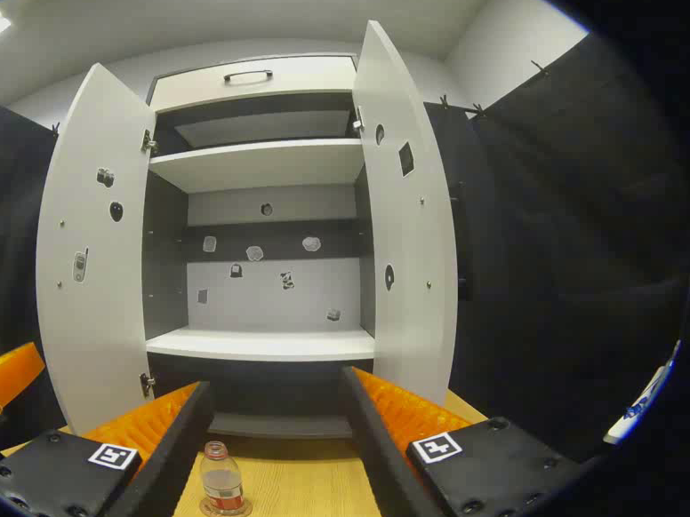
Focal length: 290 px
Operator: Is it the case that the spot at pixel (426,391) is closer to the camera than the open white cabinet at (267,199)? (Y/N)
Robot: Y
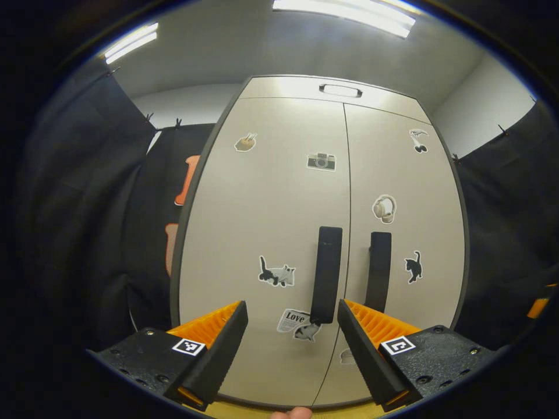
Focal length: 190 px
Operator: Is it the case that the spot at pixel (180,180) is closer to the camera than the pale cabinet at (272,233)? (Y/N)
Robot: N
